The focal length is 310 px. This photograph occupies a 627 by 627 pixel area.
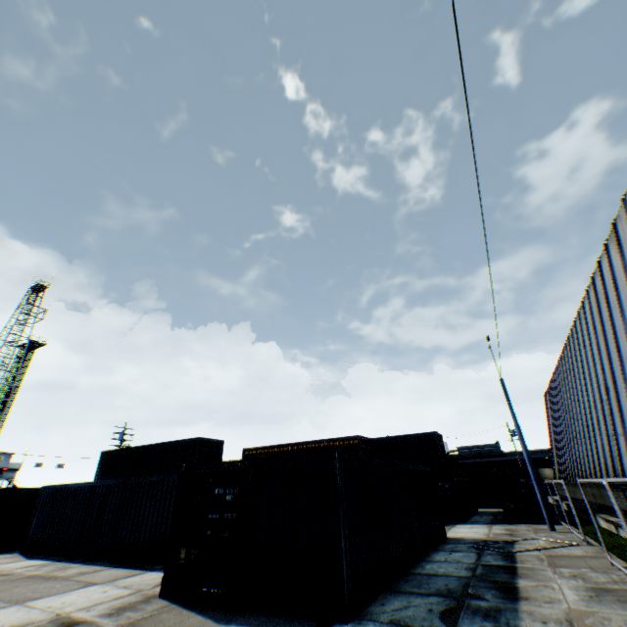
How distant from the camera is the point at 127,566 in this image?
455 inches

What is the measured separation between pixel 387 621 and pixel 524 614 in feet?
8.55

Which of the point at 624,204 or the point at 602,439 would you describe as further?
the point at 602,439

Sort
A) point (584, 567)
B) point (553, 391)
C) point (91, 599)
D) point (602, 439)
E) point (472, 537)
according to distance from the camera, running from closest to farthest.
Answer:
1. point (91, 599)
2. point (584, 567)
3. point (472, 537)
4. point (602, 439)
5. point (553, 391)

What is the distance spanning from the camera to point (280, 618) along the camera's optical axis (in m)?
6.23

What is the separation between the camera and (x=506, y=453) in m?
58.1

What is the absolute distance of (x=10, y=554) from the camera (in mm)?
15594

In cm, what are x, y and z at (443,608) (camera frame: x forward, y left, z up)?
(638, -264, -601)

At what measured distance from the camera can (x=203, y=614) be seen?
260 inches

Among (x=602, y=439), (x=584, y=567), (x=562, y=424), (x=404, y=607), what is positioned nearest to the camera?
(x=404, y=607)

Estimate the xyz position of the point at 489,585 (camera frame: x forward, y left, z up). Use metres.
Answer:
(7.72, -4.33, -6.69)

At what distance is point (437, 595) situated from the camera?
7188mm

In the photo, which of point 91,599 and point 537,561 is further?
point 537,561

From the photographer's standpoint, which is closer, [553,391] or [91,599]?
[91,599]

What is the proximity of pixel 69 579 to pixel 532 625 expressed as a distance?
12.9m

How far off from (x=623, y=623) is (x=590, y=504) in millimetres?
21760

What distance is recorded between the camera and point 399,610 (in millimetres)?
6375

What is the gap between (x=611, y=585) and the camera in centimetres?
734

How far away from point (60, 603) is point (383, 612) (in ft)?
25.7

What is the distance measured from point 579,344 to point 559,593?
1776 centimetres

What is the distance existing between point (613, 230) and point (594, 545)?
12292 mm

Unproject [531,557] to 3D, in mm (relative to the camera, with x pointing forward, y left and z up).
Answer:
(10289, -7154, -8022)

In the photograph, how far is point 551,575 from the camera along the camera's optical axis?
8.30 m
